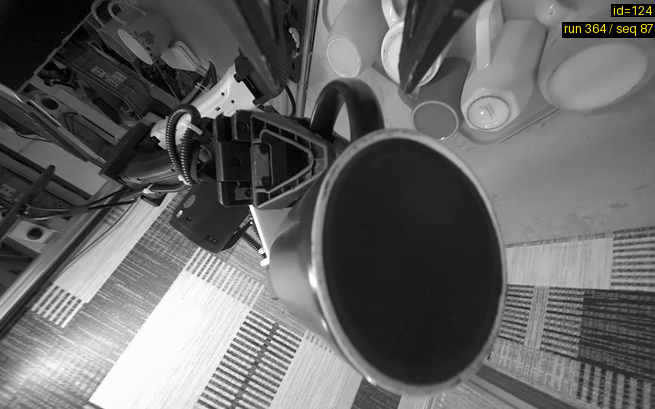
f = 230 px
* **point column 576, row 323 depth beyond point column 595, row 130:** 136 mm
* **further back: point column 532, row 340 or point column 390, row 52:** point column 532, row 340
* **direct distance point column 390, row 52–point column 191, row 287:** 664 mm
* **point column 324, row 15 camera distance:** 394 mm
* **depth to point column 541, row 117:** 353 mm
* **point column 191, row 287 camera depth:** 597 mm
